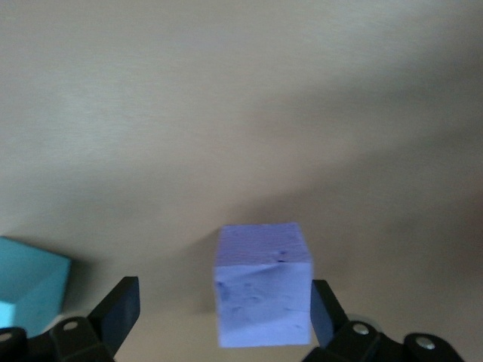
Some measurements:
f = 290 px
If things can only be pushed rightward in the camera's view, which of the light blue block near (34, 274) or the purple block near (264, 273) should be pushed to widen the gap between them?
the purple block

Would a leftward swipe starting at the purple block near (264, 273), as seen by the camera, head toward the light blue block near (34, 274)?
yes

